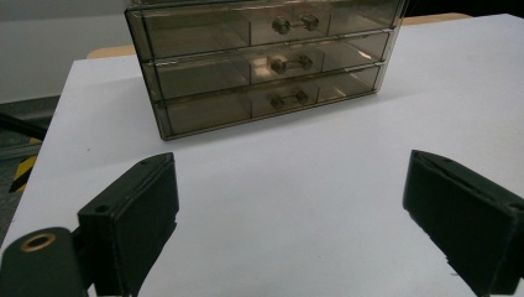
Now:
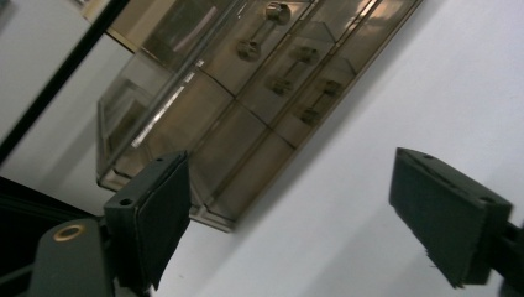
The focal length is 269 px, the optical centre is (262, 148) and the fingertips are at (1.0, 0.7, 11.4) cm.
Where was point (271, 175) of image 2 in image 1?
[223, 122]
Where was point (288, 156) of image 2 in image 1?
[243, 119]
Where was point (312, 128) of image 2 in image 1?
[273, 112]
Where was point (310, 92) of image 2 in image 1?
[286, 89]
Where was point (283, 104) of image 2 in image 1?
[269, 80]
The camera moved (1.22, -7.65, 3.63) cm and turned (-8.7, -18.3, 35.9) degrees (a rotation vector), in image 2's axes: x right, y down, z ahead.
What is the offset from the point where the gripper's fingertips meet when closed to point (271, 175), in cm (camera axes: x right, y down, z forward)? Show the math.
Same point in image 1: (223, 122)
Lens distortion: small
Corrected for the turn = (223, 122) rotated by (8.7, 18.3, -35.9) degrees = (283, 85)
Disparity in y = 85 − 175 = -90 px
Pixels from centre = 85 − 148 = -63 px
Depth = (focal length × move down − pixels from centre × move ahead) / disparity = (269 × (-7.65) − (-63) × 3.63) / (-90) = (-2057.85 − (-228.69)) / (-90) = -1829.16 / (-90) = 20.3 cm
Right of the camera = (x − centre x) × depth / focal length = (271 − 262) × 20.3 / 269 = 0.7 cm
Down from the camera = (y − centre y) × depth / focal length = (175 − 148) × 20.3 / 269 = 2.0 cm
From the fingertips = (right, down, depth) − fingertips = (0.7, 2.0, 20.3) − (1.0, 0.7, 11.4) = (-0.3, 1.3, 8.9) cm
Between the fingers? no
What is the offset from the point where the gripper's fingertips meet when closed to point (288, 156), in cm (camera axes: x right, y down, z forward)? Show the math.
Same point in image 1: (243, 119)
Lens distortion: small
Corrected for the turn = (243, 119) rotated by (8.7, 18.3, -35.9) degrees = (298, 69)
Disparity in y = 69 − 156 = -87 px
Pixels from centre = 69 − 148 = -79 px
Depth = (focal length × move down − pixels from centre × move ahead) / disparity = (269 × (-7.65) − (-79) × 3.63) / (-87) = (-2057.85 − (-286.77)) / (-87) = -1771.08 / (-87) = 20.4 cm
Right of the camera = (x − centre x) × depth / focal length = (288 − 262) × 20.4 / 269 = 2.0 cm
Down from the camera = (y − centre y) × depth / focal length = (156 − 148) × 20.4 / 269 = 0.6 cm
From the fingertips = (right, down, depth) − fingertips = (2.0, 0.6, 20.4) − (1.0, 0.7, 11.4) = (1.0, -0.1, 9.0) cm
Between the fingers? no
